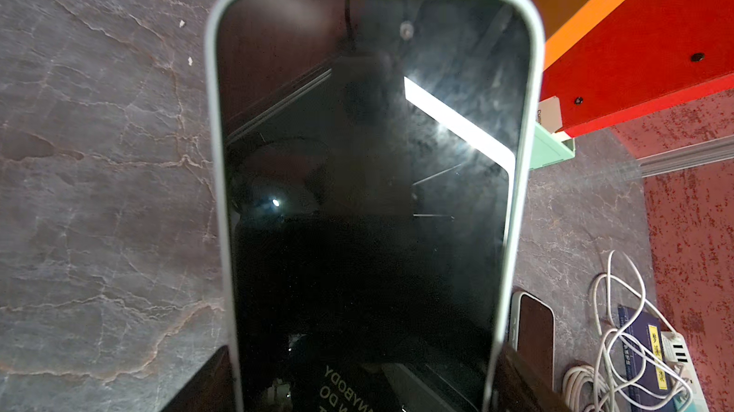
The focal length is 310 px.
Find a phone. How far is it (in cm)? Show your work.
Position in the image: (375, 80)
Edge pixels: (216, 218), (521, 218)
Apparent span = 521 - 216 = 305 px
Real span ~ 7.5 cm
Depth = focal length * real span / apparent span = 310 * 7.5 / 305 = 7.6 cm
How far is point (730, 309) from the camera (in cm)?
58.3
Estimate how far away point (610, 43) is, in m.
0.31
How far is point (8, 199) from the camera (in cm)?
17.0
